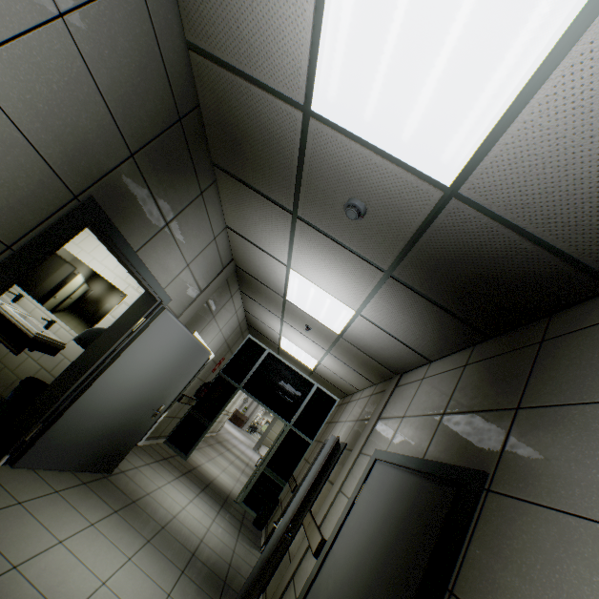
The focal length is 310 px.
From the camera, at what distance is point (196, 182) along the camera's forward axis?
2.97 m

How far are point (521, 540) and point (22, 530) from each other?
3.40 m

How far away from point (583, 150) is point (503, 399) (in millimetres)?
1411

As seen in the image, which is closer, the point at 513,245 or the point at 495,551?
the point at 495,551

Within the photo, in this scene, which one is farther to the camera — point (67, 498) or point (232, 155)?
point (67, 498)

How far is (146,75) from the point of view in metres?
1.97

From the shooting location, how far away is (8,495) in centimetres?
261

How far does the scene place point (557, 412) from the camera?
1482 mm

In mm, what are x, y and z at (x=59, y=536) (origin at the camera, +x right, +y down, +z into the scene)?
(-2045, 2020, 2589)

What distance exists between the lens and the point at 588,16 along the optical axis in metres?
1.01

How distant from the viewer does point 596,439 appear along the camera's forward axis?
1.23 meters

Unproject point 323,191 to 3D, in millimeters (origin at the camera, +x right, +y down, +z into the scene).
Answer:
(187, -835, 2359)

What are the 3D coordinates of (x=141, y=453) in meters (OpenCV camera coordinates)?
(-2.92, 2.85, 5.63)

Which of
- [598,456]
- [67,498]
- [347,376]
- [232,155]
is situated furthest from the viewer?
[347,376]

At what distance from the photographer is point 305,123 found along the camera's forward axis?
1995mm

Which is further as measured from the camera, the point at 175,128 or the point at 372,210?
the point at 175,128

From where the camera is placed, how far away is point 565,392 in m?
1.51

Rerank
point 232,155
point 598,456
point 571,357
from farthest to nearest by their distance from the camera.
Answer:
point 232,155 > point 571,357 > point 598,456

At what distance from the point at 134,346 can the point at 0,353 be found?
211 centimetres

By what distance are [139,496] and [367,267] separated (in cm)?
431

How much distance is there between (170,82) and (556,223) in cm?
254

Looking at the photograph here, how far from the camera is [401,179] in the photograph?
6.17 feet

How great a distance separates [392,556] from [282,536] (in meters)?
1.61
